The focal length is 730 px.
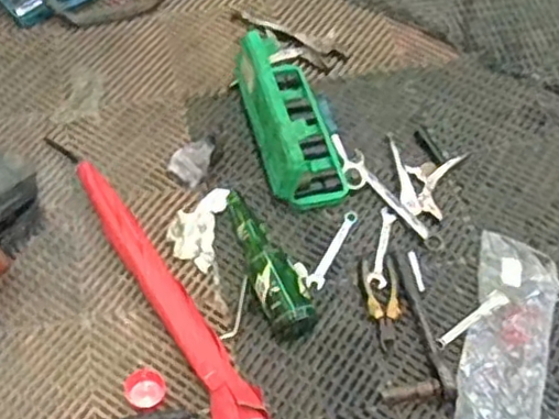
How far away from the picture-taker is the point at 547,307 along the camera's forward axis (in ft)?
3.570

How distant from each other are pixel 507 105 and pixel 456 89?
0.090 metres

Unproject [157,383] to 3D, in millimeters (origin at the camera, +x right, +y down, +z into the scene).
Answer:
(-165, 237, 970)

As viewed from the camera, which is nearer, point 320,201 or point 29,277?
point 29,277

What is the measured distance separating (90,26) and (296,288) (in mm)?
667

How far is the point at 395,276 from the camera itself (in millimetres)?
1093

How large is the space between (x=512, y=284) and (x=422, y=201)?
18.9 cm

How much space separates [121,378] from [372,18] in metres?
0.825

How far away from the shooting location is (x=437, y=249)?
1134mm

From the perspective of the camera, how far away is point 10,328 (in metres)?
1.010

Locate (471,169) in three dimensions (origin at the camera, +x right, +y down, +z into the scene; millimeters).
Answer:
(311, -62, 1236)

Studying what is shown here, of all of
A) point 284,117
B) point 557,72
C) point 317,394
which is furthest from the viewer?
point 557,72

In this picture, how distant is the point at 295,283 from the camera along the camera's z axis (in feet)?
3.428

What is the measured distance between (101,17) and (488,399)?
3.129ft

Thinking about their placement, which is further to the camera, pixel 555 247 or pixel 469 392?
pixel 555 247

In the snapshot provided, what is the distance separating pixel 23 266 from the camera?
3.472ft

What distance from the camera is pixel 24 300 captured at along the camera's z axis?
103.5cm

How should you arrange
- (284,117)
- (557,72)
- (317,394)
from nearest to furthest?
(317,394) < (284,117) < (557,72)

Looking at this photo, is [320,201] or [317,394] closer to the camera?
[317,394]

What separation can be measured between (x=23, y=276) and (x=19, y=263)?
0.075 ft

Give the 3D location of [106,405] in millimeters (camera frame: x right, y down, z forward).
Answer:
(-233, 263, 948)

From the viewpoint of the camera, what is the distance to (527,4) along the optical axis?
1.423 m

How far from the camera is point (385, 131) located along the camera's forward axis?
129.4 cm
